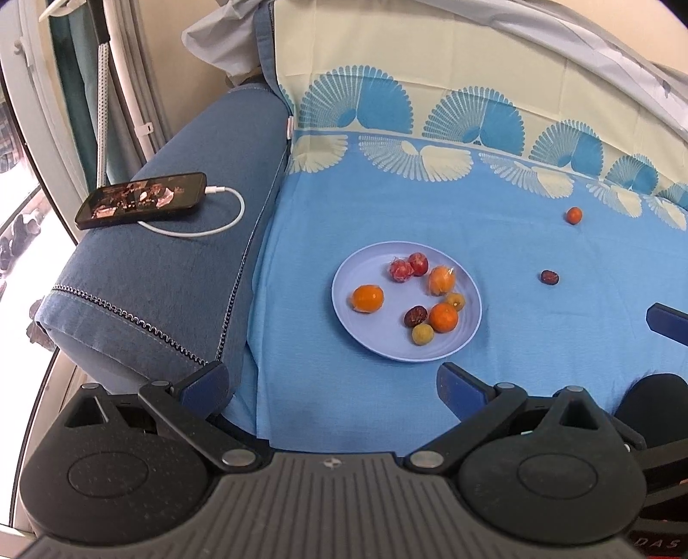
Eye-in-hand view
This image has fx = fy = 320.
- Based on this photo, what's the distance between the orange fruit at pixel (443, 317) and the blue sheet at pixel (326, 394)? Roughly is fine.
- Somewhere around 165 mm.
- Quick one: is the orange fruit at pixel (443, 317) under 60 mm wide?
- yes
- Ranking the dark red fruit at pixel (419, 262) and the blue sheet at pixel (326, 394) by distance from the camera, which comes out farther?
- the dark red fruit
